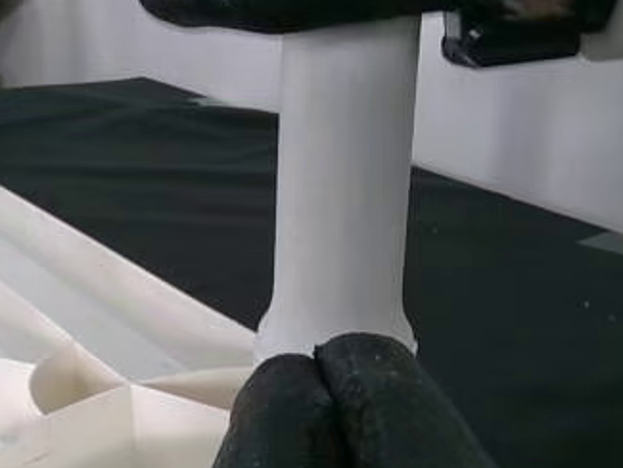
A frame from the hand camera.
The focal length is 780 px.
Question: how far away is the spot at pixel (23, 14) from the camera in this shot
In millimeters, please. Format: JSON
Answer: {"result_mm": 1037}

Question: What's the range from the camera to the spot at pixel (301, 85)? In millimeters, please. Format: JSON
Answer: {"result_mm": 163}

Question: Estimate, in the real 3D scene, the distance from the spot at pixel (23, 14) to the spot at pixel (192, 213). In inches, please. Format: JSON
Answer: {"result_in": 28.4}

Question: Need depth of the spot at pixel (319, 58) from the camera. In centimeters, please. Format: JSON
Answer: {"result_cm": 15.8}

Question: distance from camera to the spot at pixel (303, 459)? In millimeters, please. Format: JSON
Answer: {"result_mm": 67}

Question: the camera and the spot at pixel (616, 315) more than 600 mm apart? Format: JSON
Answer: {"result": false}

